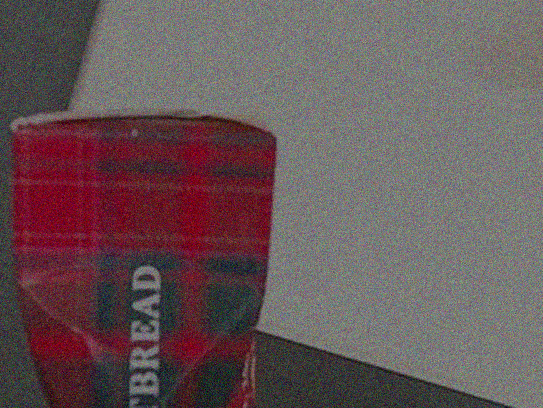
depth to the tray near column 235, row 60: 17.3 in
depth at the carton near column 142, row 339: 4.6 in
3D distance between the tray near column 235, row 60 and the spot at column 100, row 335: 13.3 in
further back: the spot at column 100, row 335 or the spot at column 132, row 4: the spot at column 132, row 4
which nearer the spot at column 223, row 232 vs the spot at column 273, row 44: the spot at column 223, row 232
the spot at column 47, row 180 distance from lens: 4.5 in
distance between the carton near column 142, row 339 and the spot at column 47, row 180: 1.1 in
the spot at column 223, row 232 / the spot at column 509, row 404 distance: 15.7 in
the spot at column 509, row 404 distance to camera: 18.5 in
